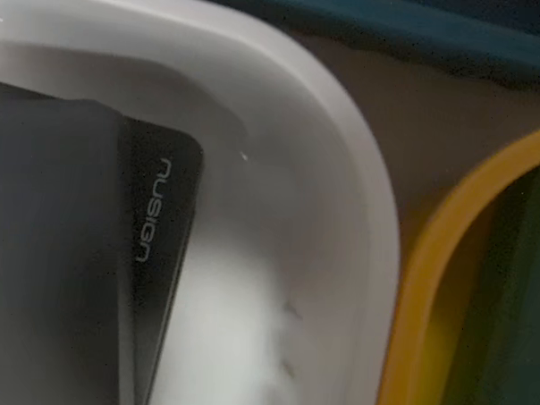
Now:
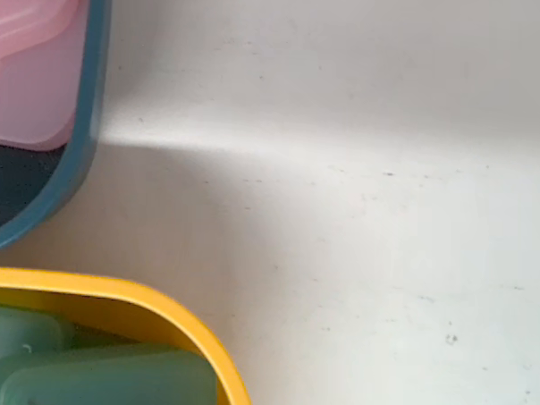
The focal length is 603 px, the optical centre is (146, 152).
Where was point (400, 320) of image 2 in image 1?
out of view
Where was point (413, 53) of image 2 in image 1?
out of view
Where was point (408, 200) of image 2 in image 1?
out of view
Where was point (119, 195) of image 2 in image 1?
out of view
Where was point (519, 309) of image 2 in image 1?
out of view
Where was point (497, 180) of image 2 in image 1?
out of view
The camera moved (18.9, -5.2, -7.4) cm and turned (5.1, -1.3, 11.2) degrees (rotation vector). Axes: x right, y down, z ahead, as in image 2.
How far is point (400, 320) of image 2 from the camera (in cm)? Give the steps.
In image 1: out of view, so can't triangulate
Estimated depth ≈ 23.7 cm
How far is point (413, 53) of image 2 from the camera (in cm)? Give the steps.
In image 1: out of view, so can't triangulate
Estimated depth ≈ 25.0 cm
